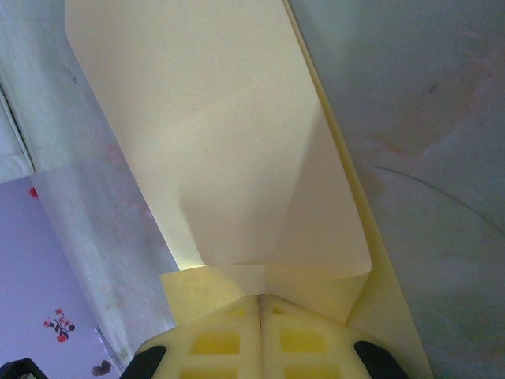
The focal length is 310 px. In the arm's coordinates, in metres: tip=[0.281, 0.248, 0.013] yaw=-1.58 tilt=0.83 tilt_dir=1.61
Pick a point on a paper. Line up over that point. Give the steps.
Paper: at (222, 142)
Going straight down, the gripper lands at: (267, 305)
Error right in the image: about -0.015 m
Error up in the image: about 0.049 m
Image right, in the arm's axes = (cos(yaw), sin(yaw)) = (cos(-1.58), sin(-1.58)) = (-0.009, -1.000)
Image up, in the arm's axes = (-sin(yaw), cos(yaw)) = (1.000, -0.009)
Move = error right * image right + error up * image up = -0.015 * (-0.009, -1.000) + 0.049 * (1.000, -0.009) = (0.049, 0.015) m
New position = tip + move = (0.281, 0.248) + (0.049, 0.015) = (0.330, 0.263) m
Length of the move = sqrt(0.049^2 + 0.015^2) = 0.051 m
Lined up already (within 0.02 m)? 0.051 >= 0.02, so no
